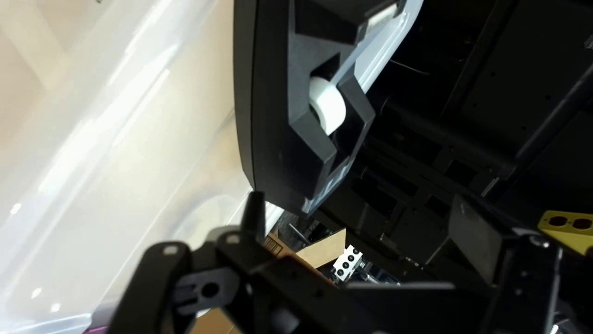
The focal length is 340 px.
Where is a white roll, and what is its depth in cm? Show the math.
Pixel: (327, 105)
Edge pixels: (313, 76), (339, 126)
Span in pixels = √((339 - 313)² + (126 - 76)²) = 56 px
Actual span ≈ 3.5 cm
Distance = focal length · actual span / span in pixels = 340 · 3.5 / 56 = 21.2 cm
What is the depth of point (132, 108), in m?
0.152
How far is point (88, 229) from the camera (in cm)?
17.7
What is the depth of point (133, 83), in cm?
14.5
